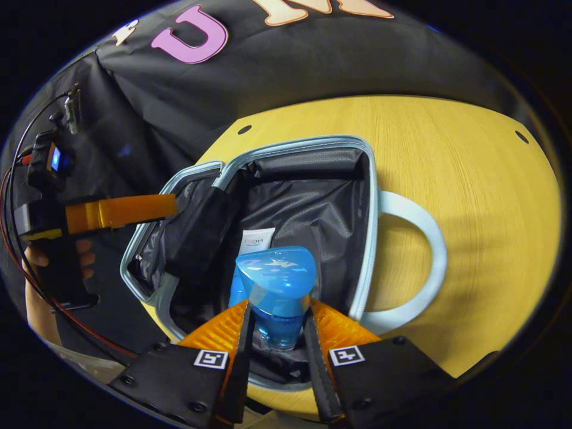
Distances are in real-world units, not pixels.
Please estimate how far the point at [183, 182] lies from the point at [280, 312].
Approximately 415 millimeters
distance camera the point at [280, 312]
Approximately 94 millimeters
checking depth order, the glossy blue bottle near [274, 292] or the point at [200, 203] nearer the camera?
The glossy blue bottle near [274, 292]
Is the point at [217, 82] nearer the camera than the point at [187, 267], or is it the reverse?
The point at [187, 267]
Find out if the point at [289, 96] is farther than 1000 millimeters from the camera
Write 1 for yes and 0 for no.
0
